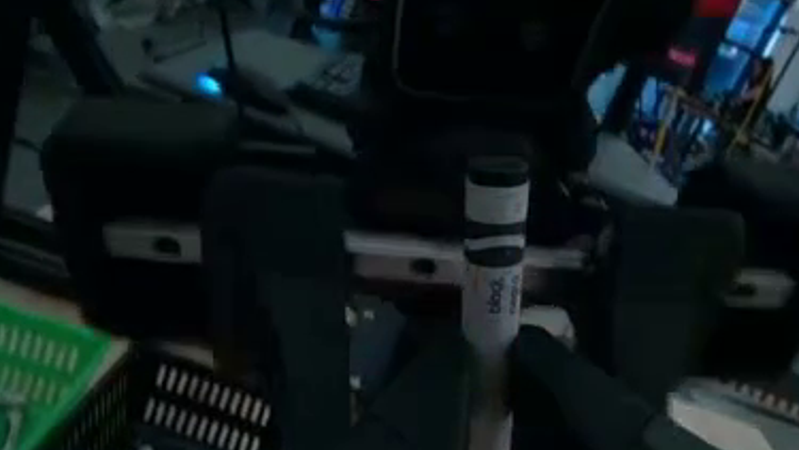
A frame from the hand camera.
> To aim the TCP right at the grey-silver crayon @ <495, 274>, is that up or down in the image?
up
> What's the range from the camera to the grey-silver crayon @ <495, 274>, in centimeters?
about 9.6 cm
